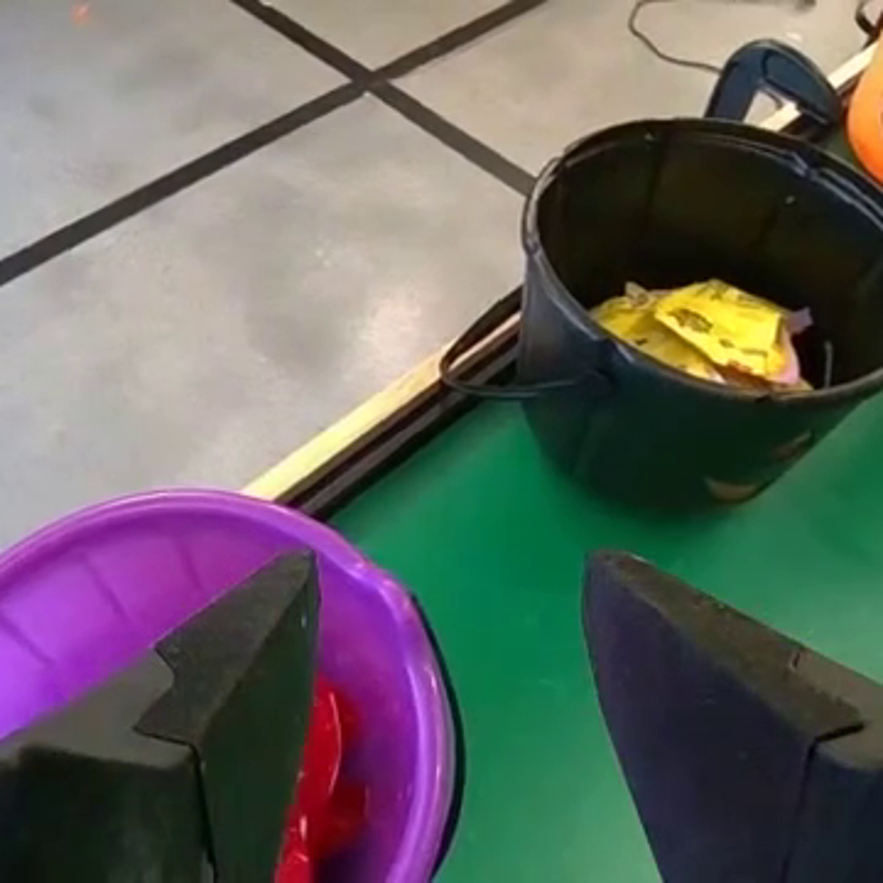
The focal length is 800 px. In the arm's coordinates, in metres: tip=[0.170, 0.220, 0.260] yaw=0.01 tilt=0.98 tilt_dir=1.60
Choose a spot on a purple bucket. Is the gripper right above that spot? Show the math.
Purple bucket: at (84, 592)
Spot straight below the gripper: (445, 803)
Error right in the picture ≈ -0.123 m
Error up in the picture ≈ 0.074 m
Picture right, in the arm's axes = (cos(yaw), sin(yaw)) = (cos(0.01), sin(0.01)) = (1.000, 0.010)
Picture up, in the arm's axes = (-sin(yaw), cos(yaw)) = (-0.010, 1.000)
Move = error right × picture right + error up × picture up = -0.123 × (1.000, 0.010) + 0.074 × (-0.010, 1.000) = (-0.124, 0.073) m
Target = tip + move = (0.170, 0.220) + (-0.124, 0.073) = (0.046, 0.293) m
Distance to move = √((-0.124)² + 0.073²) = 0.144 m
Lined up (within 0.02 m)? 0.144 ≥ 0.02, so no
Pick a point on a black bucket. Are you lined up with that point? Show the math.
Black bucket: at (673, 204)
Spot straight below the gripper: (445, 803)
Error right in the picture ≈ 0.135 m
Error up in the picture ≈ 0.301 m
Picture right, in the arm's axes = (cos(yaw), sin(yaw)) = (cos(0.01), sin(0.01)) = (1.000, 0.010)
Picture up, in the arm's axes = (-sin(yaw), cos(yaw)) = (-0.010, 1.000)
Move = error right × picture right + error up × picture up = 0.135 × (1.000, 0.010) + 0.301 × (-0.010, 1.000) = (0.132, 0.302) m
Target = tip + move = (0.170, 0.220) + (0.132, 0.302) = (0.302, 0.522) m
Distance to move = √(0.132² + 0.302²) = 0.330 m
Lined up (within 0.02 m)? 0.330 ≥ 0.02, so no
